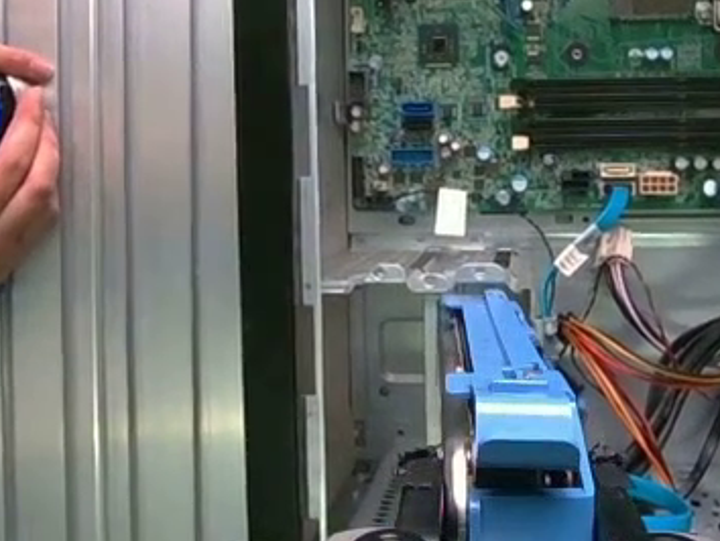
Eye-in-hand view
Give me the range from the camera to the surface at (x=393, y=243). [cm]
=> 43.3 centimeters
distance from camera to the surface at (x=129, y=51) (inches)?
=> 18.4 inches
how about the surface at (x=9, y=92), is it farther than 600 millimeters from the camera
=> No
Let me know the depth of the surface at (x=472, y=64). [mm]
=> 409 millimeters
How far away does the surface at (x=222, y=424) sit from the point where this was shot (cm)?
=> 48.2 centimeters
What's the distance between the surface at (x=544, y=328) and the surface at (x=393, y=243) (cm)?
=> 10.8 centimeters
